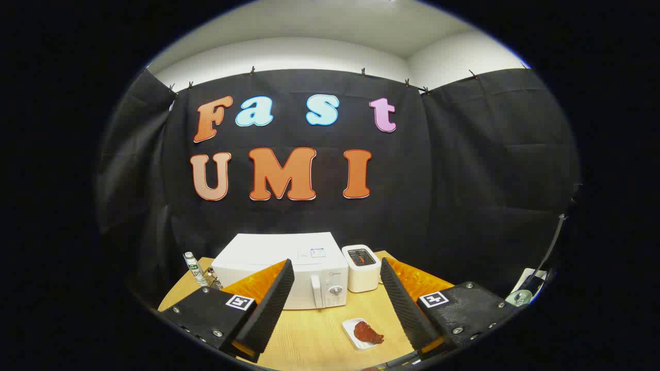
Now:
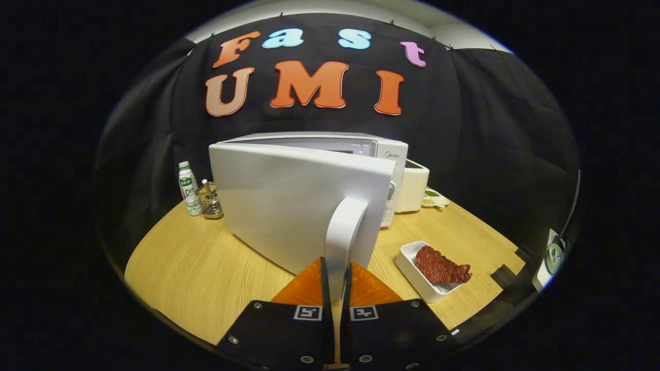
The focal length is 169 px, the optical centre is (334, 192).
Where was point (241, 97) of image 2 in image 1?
[224, 185]
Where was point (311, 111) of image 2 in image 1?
[286, 203]
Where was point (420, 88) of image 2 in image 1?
[389, 157]
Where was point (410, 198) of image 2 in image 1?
[366, 286]
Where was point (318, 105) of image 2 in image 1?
[292, 198]
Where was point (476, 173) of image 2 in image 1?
[450, 234]
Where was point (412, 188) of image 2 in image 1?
[366, 280]
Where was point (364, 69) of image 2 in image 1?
[331, 152]
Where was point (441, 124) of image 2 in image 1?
[412, 194]
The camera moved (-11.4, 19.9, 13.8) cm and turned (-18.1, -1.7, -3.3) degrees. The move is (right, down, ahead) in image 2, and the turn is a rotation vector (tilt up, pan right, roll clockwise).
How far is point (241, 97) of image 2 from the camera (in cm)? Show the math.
Same point in image 1: (224, 185)
Lens distortion: too large to triangulate
Depth ≈ 57.8 cm
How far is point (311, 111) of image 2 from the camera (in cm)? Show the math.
Same point in image 1: (286, 203)
Lens distortion: too large to triangulate
Depth ≈ 66.9 cm
